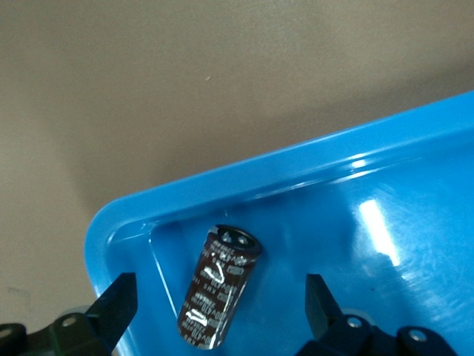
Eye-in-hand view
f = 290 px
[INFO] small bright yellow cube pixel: no small bright yellow cube visible
